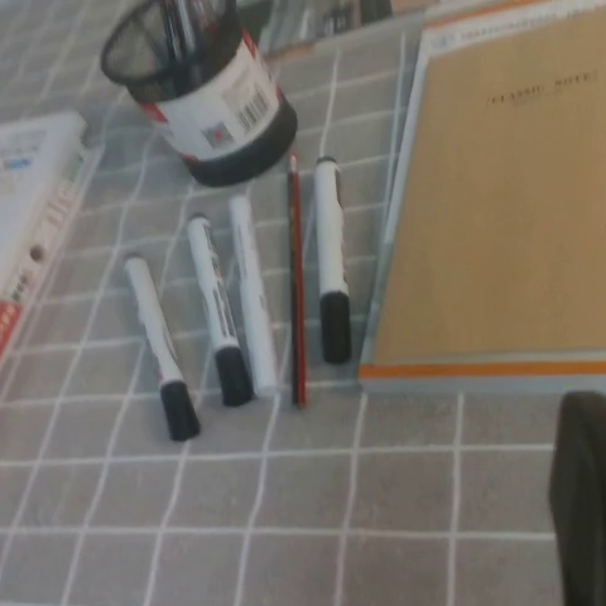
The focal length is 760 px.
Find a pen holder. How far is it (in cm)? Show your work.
Position in the image: (200, 85)
Opposite edges: (157, 127), (254, 42)
Apparent size = √((254 − 157)² + (127 − 42)²) = 129 px
Real size ≈ 7.7 cm
Distance from the camera = focal length × real size / apparent size = 760 × 7.7 / 129 = 45.4 cm
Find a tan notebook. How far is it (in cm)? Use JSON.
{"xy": [547, 190], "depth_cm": 35.7}
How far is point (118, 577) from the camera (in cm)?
36.7
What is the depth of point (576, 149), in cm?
36.3
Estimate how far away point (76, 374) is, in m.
0.456
